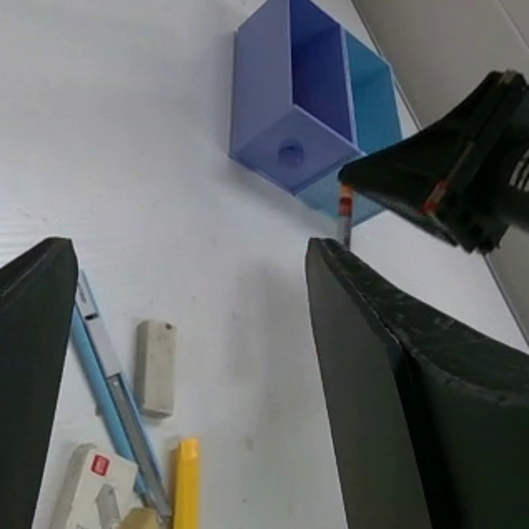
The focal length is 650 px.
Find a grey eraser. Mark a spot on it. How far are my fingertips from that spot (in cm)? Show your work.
Where the fingertips would meet: pixel (188, 250), depth: about 14.9 cm
Grey eraser: pixel (155, 336), depth: about 37.6 cm
Forward = object depth - fingertip depth = 37.6 - 14.9 = 22.7 cm
Right of the fingertips: about -2.8 cm
Down from the fingertips: about 7.5 cm
Distance = sqrt(forward^2 + right^2 + down^2) = sqrt(22.7^2 + (-2.8)^2 + 7.5^2) = 24.1 cm
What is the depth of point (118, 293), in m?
0.386
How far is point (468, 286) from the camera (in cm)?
70.0
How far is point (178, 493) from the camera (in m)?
0.342
